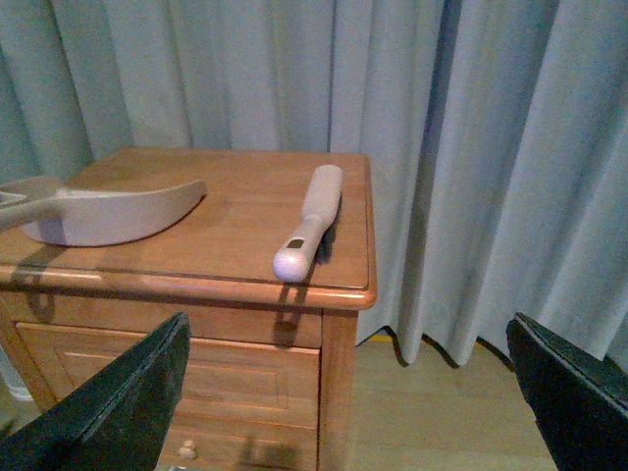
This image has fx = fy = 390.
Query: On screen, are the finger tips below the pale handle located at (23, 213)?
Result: Yes.
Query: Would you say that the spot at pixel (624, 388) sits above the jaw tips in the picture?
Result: No.
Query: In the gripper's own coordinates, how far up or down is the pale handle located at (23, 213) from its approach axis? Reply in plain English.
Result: It's 3.5 inches down.
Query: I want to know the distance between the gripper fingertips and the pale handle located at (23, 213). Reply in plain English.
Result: That's about 15.0 inches.
